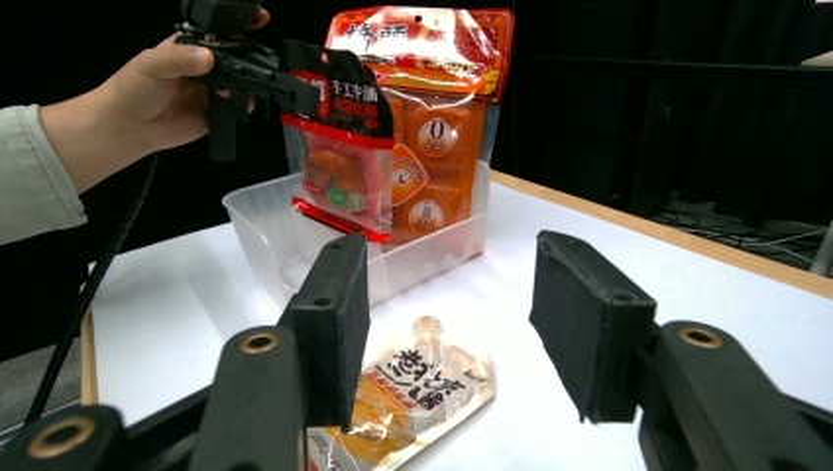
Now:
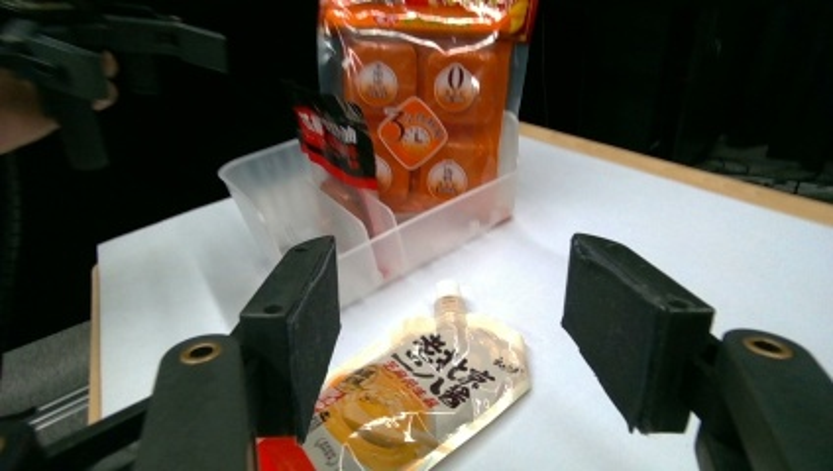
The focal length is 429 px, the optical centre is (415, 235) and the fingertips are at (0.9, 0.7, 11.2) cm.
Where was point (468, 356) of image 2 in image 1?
[442, 369]
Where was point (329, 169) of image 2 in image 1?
[324, 201]
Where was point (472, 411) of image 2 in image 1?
[445, 412]
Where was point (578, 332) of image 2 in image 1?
[542, 327]
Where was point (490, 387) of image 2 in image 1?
[460, 393]
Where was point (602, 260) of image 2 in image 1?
[561, 256]
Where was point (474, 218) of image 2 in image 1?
[449, 252]
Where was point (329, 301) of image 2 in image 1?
[362, 297]
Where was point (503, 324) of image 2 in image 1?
[472, 344]
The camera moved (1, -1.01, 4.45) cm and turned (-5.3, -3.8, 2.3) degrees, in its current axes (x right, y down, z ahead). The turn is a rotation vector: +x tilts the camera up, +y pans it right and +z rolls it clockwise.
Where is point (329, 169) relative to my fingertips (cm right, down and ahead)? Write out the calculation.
Same point in image 1: (324, 201)
Lens distortion: small
With the camera's turn undone = (324, 201) rotated by (5.3, 3.8, -2.3) degrees = (350, 164)
Shift in x = 350 - 329 = 21 px
Pixels from centre = 350 - 415 = -65 px
Depth = (focal length * move right - pixels from centre * move ahead) / shift = (429 * 1 - (-65) * 4.45) / 21 = (429 - (-289.25)) / 21 = 718.25 / 21 = 34.2 cm
Right of the camera = (x - centre x) * depth / focal length = (329 - 415) * 34.2 / 429 = -6.9 cm
Down from the camera = (y - centre y) * depth / focal length = (169 - 235) * 34.2 / 429 = -5.3 cm
Offset = (right, down, depth) - fingertips = (-6.9, -5.3, 34.2) - (0.9, 0.7, 11.2) = (-7.8, -6.0, 23.0) cm
Is that point where the fingertips would close? no
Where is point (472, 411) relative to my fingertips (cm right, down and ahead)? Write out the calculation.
Same point in image 1: (445, 412)
Lens distortion: small
With the camera's turn undone = (445, 412) rotated by (5.3, 3.8, -2.3) degrees = (478, 366)
Shift in y = 366 - 411 = -45 px
Pixels from centre = 366 - 235 = 131 px
Depth = (focal length * move down - pixels from centre * move ahead) / shift = (429 * (-1.01) - 131 * 4.45) / (-45) = (-433.29 - 582.95) / (-45) = -1016.24 / (-45) = 22.6 cm
Right of the camera = (x - centre x) * depth / focal length = (472 - 415) * 22.6 / 429 = 3.0 cm
Down from the camera = (y - centre y) * depth / focal length = (411 - 235) * 22.6 / 429 = 9.3 cm
Offset = (right, down, depth) - fingertips = (3.0, 9.3, 22.6) - (0.9, 0.7, 11.2) = (2.1, 8.6, 11.4) cm
Is that point where the fingertips would close? no
